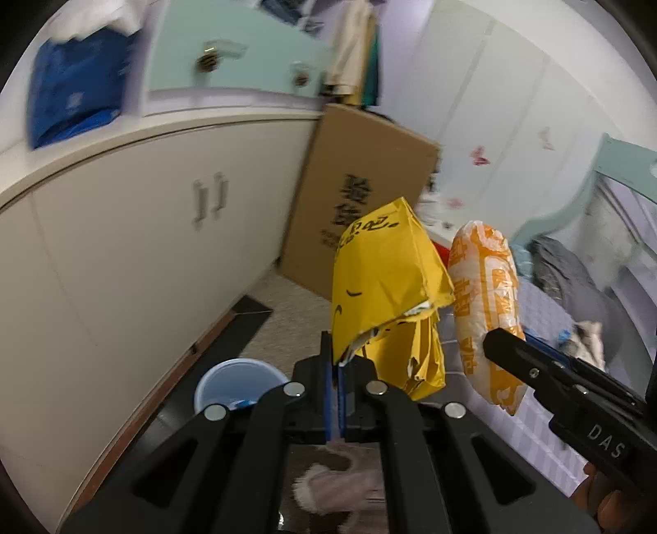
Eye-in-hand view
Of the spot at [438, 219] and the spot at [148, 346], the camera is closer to the spot at [148, 346].
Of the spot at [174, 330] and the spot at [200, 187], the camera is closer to the spot at [200, 187].
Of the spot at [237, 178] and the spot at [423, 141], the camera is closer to the spot at [237, 178].
